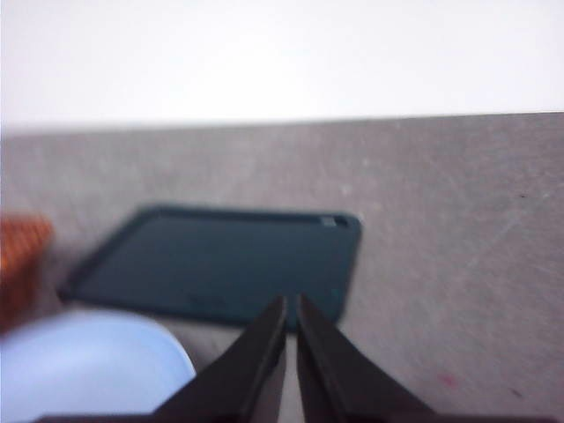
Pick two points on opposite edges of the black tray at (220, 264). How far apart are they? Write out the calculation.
Real size ~ 26.5 cm
Edges: (80, 262), (352, 273)
Size in pixels = sqrt((352 - 80)**2 + (273 - 262)**2) = 272 px
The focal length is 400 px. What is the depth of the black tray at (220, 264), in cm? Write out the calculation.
Distance from the camera = focal length * real size / size in pixels = 400 * 26.5 / 272 = 39.0 cm
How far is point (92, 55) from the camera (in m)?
0.791
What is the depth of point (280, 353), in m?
0.095
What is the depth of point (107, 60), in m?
0.789
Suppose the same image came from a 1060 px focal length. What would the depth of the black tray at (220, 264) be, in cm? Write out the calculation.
Distance from the camera = focal length * real size / size in pixels = 1060 * 26.5 / 272 = 103.3 cm
